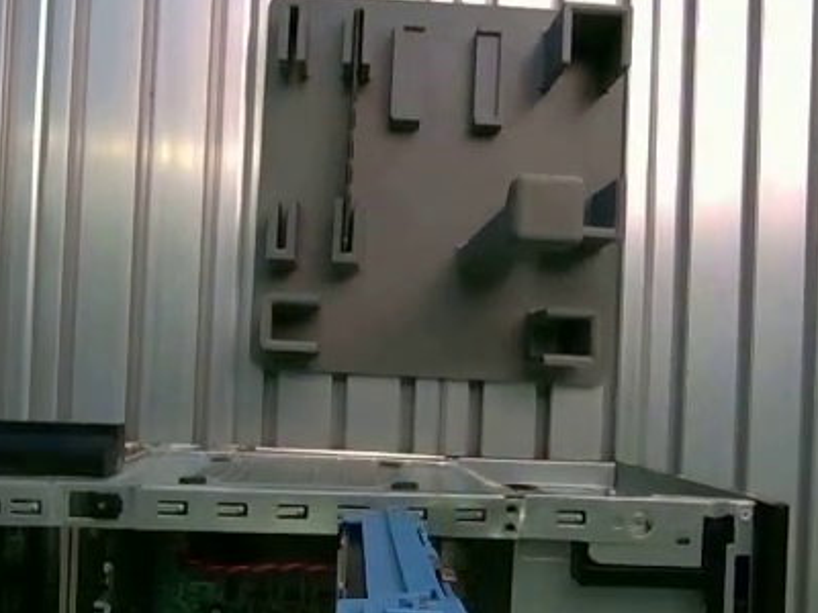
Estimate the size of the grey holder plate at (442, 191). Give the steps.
True size ~ 21.4 cm
Edges: (433, 377), (448, 5)
Size in the image = sqrt((448 - 433)**2 + (377 - 5)**2) = 372 px
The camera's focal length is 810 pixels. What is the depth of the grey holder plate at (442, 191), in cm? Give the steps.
Distance from the camera = focal length * true size / size in the image = 810 * 21.4 / 372 = 46.6 cm
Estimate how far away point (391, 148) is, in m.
0.462
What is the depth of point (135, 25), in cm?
46.6
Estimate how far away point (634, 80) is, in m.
0.477
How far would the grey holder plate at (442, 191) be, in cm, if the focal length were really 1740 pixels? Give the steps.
Distance from the camera = focal length * true size / size in the image = 1740 * 21.4 / 372 = 100.1 cm
